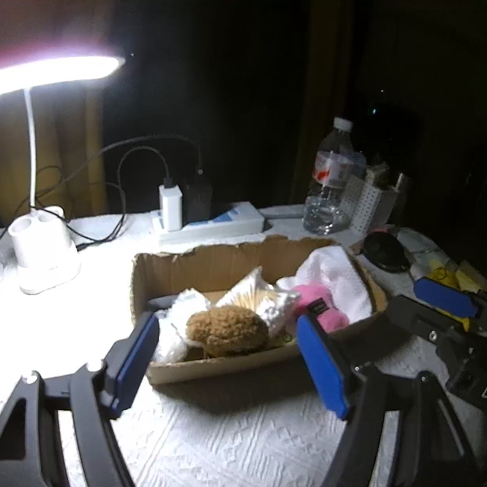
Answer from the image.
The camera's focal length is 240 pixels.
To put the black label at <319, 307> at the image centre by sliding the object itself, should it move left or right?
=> Left.
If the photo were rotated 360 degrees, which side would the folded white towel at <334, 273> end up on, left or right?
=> Right.
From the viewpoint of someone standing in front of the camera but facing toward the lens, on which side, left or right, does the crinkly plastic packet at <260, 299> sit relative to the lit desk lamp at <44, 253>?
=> Left.
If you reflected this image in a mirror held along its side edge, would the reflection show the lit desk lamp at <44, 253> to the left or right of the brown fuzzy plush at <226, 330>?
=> Right.
